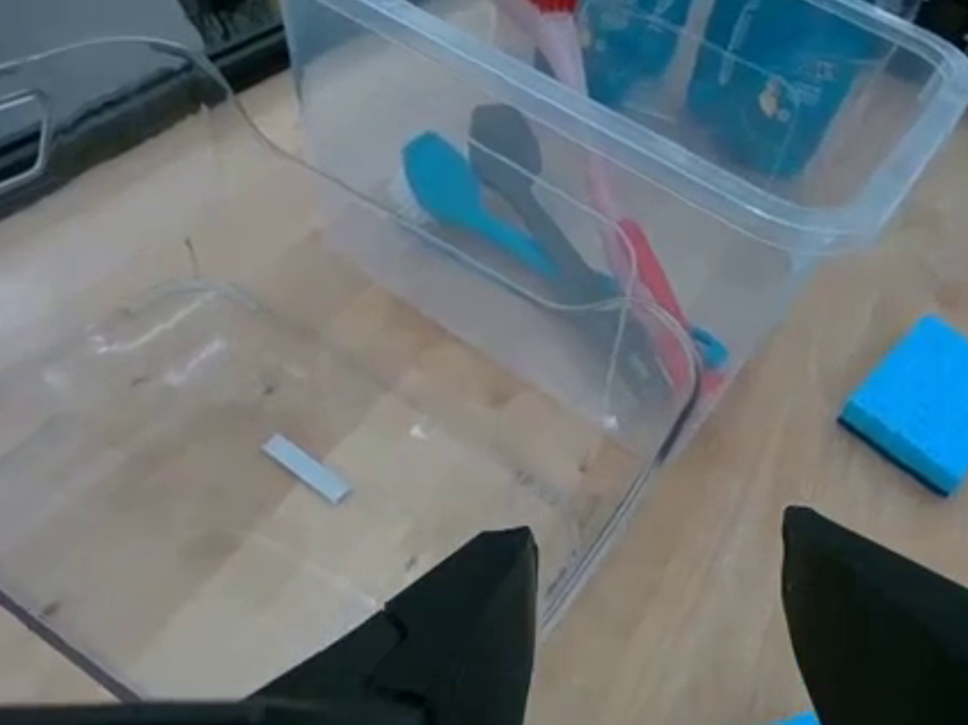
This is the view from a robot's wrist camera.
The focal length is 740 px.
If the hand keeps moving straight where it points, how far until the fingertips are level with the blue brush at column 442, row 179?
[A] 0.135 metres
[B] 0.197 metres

[B] 0.197 metres

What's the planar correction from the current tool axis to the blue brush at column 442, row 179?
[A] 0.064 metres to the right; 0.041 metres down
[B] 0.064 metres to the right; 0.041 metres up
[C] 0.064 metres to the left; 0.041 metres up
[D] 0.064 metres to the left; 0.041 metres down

[C] 0.064 metres to the left; 0.041 metres up

